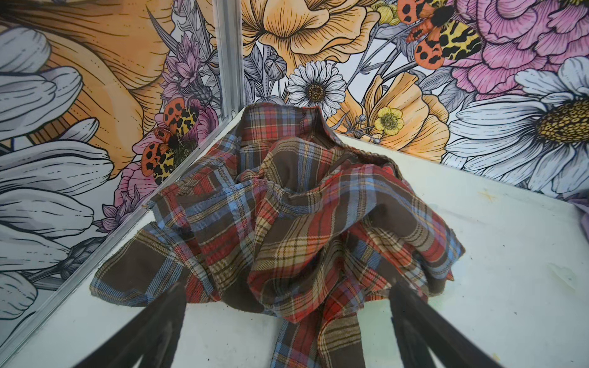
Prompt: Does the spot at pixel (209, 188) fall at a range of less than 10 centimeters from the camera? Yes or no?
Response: No.

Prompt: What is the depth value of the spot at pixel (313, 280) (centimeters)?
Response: About 17.8 centimeters.

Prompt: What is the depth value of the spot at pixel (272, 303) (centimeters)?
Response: About 16.7 centimeters.

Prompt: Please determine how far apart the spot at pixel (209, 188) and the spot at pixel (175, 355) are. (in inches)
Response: About 6.0 inches.

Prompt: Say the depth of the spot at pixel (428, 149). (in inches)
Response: About 18.4 inches.

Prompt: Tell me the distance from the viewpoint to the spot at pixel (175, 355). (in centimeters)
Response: About 20.1 centimeters.

